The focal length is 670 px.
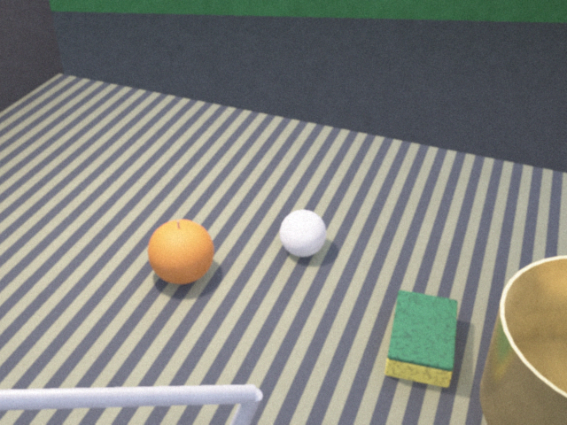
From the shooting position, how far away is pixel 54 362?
69.7cm

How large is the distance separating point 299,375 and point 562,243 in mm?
405

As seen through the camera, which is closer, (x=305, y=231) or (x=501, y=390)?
(x=501, y=390)

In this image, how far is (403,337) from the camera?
0.688m

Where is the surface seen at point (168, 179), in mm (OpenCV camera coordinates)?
(-164, -48, 967)

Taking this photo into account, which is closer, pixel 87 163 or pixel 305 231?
pixel 305 231

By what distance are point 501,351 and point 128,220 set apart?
0.508 m

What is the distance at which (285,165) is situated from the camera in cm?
100.1

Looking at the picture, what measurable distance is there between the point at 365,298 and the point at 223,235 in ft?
0.677

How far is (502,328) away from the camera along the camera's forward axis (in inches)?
23.16

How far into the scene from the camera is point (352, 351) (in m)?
0.713

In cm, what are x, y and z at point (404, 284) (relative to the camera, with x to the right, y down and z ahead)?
(14.3, 8.6, 79.6)

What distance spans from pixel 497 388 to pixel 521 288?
0.107m

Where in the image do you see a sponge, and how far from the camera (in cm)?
(423, 338), 68.7 cm

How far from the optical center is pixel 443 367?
65.8 centimetres

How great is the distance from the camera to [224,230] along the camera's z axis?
874 mm

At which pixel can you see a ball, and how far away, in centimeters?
[303, 233], 79.8 centimeters

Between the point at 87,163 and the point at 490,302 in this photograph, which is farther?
the point at 87,163

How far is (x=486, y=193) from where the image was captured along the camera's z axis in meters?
0.949
